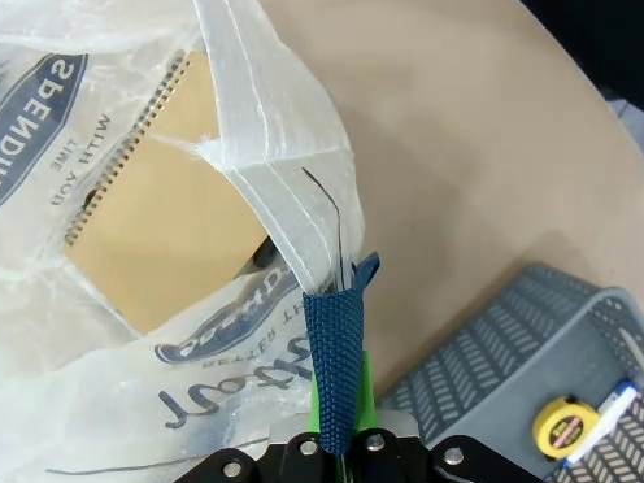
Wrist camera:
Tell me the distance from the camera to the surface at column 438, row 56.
14.3in
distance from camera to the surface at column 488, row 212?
15.0in
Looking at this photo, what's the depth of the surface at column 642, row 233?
15.0in
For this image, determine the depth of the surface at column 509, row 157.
14.7in
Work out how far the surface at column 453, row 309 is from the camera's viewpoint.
15.4in
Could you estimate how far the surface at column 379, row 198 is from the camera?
14.9in
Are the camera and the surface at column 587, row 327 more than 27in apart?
No
